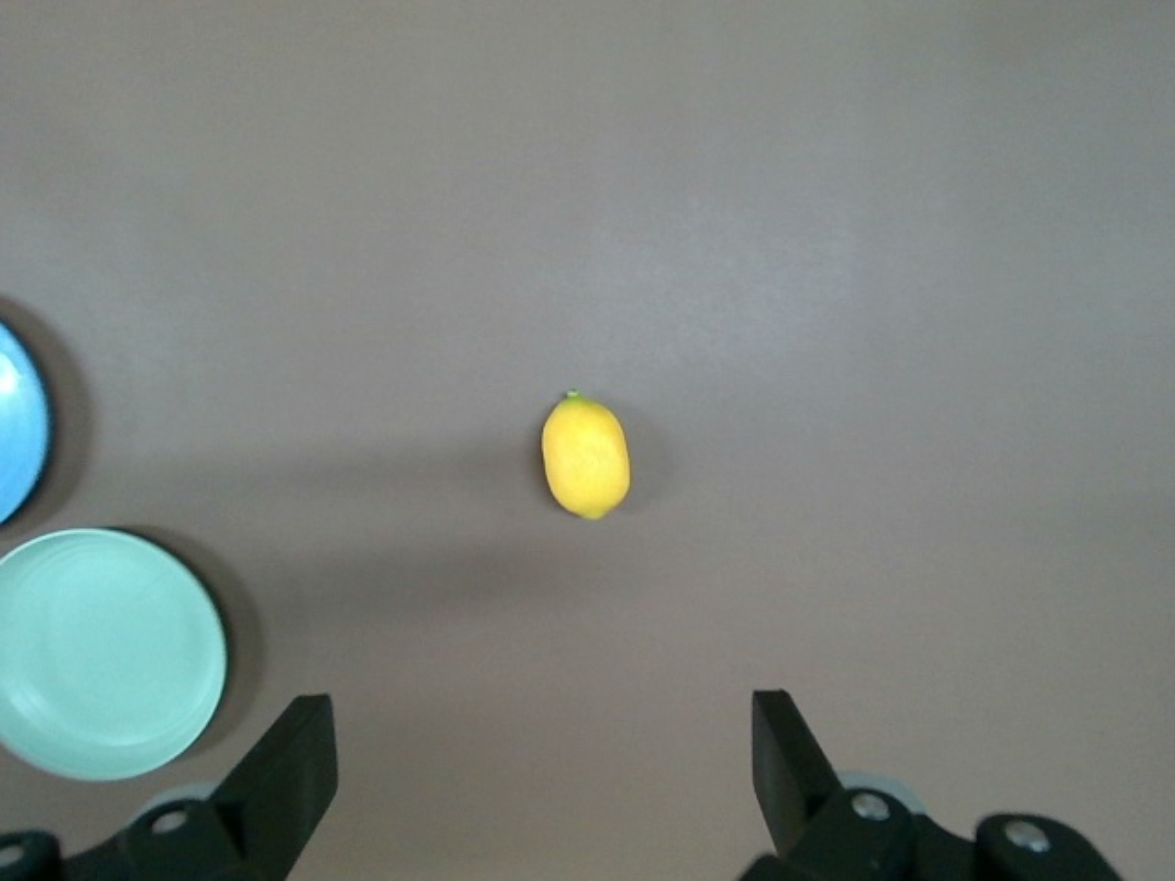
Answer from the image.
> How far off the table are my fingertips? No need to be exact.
383 mm
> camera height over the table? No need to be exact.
538 mm
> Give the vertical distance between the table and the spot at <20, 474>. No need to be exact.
18 mm
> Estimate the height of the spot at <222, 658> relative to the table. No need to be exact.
15 mm
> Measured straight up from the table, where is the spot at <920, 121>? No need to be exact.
0 mm
